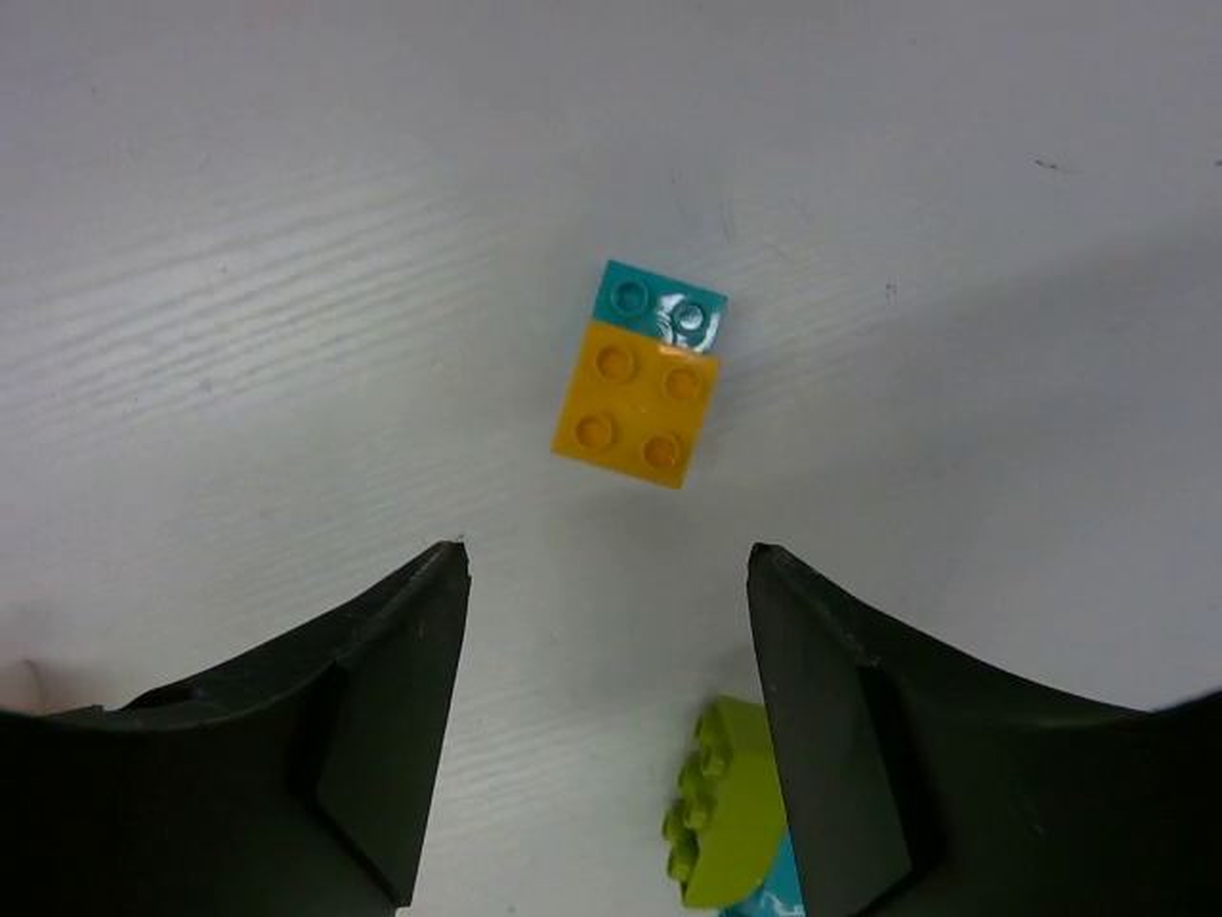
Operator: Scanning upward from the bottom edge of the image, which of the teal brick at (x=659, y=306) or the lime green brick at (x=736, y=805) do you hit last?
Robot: the teal brick
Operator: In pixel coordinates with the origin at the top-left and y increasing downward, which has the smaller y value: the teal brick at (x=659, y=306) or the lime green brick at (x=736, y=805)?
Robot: the teal brick
